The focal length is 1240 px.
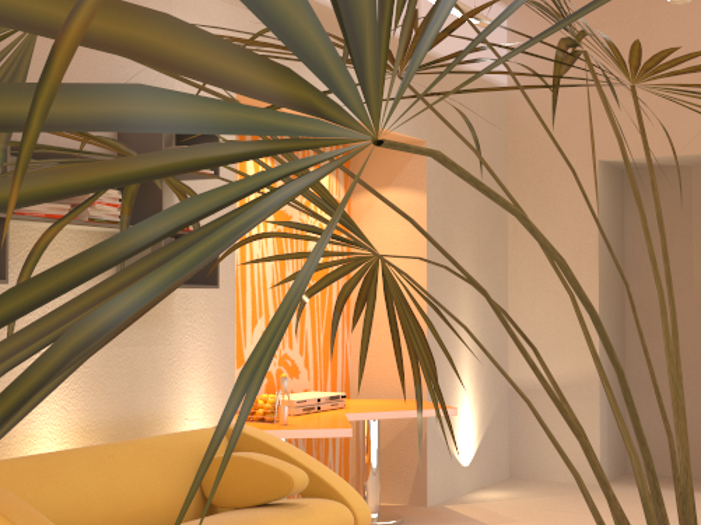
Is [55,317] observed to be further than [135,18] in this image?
Yes

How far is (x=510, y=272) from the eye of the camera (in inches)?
415

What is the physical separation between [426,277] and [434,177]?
0.75m

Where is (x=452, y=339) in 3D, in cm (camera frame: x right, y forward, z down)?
(75, 938, 57)

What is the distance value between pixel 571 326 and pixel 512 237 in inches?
34.7

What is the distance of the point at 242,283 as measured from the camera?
7.80 m

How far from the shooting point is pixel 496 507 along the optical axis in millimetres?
8949

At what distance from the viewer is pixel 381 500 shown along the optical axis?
9.05m

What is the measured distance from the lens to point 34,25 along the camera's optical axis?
18.3 inches

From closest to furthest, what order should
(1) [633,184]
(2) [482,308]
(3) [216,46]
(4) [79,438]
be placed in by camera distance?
1. (3) [216,46]
2. (1) [633,184]
3. (4) [79,438]
4. (2) [482,308]

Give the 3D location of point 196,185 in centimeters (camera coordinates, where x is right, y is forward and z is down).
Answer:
(-78, 622, -39)

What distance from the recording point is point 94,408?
17.9 feet

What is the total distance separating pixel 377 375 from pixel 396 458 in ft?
1.99

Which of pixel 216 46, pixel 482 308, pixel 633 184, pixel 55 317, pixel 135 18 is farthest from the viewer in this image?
pixel 482 308

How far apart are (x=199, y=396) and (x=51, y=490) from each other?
169 cm

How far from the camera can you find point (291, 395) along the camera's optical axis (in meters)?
7.81

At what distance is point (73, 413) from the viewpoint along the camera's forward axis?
5306 millimetres

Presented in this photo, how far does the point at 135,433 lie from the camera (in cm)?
572

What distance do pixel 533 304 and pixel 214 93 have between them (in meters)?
9.02

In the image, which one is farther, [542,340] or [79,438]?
[542,340]

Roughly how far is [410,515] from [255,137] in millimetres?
2772

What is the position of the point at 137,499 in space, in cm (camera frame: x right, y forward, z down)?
(-87, 504, 97)

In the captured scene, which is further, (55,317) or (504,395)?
(504,395)
